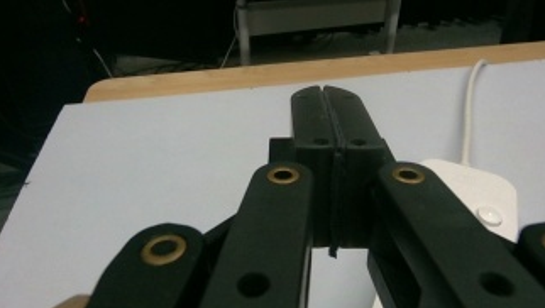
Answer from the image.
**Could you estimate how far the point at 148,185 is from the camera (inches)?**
Approximately 12.3 in

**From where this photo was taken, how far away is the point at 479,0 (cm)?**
Approximately 247.0 cm

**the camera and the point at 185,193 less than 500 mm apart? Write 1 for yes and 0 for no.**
1

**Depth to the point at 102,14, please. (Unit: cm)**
Approximately 186.8 cm

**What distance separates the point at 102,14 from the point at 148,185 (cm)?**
Approximately 187.6 cm

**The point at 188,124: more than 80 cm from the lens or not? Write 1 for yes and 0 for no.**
0

